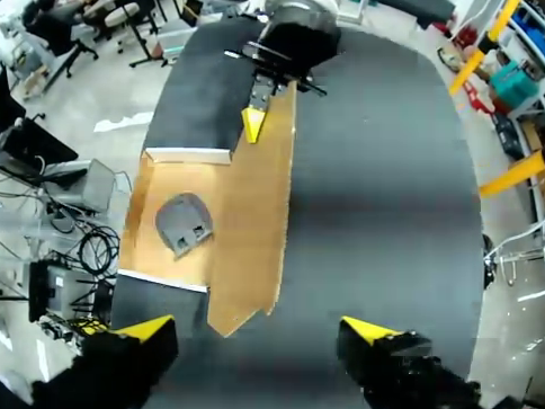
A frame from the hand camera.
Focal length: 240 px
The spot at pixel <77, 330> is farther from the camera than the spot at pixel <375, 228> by 51 centimetres.
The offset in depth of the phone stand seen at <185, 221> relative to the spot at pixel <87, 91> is -113 centimetres.
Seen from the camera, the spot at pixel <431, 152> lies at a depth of 40 centimetres.
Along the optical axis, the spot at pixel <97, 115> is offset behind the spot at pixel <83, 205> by 47 centimetres.
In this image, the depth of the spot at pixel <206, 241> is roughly 33 centimetres.
